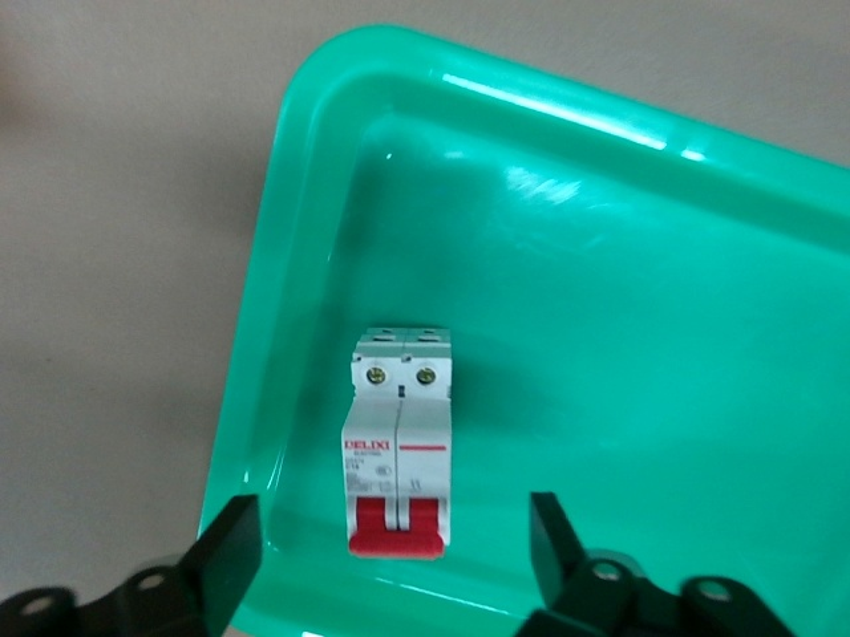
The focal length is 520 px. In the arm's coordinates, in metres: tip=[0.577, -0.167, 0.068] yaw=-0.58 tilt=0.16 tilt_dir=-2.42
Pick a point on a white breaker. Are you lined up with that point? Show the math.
White breaker: at (400, 438)
Spot straight below the gripper: (396, 492)
Error right in the image ≈ 0.003 m
Error up in the image ≈ 0.020 m
Image right, in the arm's axes = (cos(yaw), sin(yaw)) = (cos(-0.58), sin(-0.58)) = (0.836, -0.548)
Image up, in the arm's axes = (-sin(yaw), cos(yaw)) = (0.548, 0.836)
Move = error right × image right + error up × image up = 0.003 × (0.836, -0.548) + 0.020 × (0.548, 0.836) = (0.013, 0.015) m
New position = tip + move = (0.577, -0.167) + (0.013, 0.015) = (0.590, -0.152) m
Distance to move = √(0.013² + 0.015²) = 0.01985 m
Lined up (within 0.02 m)? 0.01985 < 0.02, so yes
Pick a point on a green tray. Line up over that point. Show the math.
Green tray: at (596, 332)
Spot straight below the gripper: (396, 492)
Error right in the image ≈ 0.081 m
Error up in the image ≈ 0.037 m
Image right, in the arm's axes = (cos(yaw), sin(yaw)) = (cos(-0.58), sin(-0.58)) = (0.836, -0.548)
Image up, in the arm's axes = (-sin(yaw), cos(yaw)) = (0.548, 0.836)
Move = error right × image right + error up × image up = 0.081 × (0.836, -0.548) + 0.037 × (0.548, 0.836) = (0.088, -0.013) m
New position = tip + move = (0.577, -0.167) + (0.088, -0.013) = (0.665, -0.180) m
Distance to move = √(0.088² + (-0.013)²) = 0.089 m
Lined up already (within 0.02 m)? 0.089 ≥ 0.02, so no
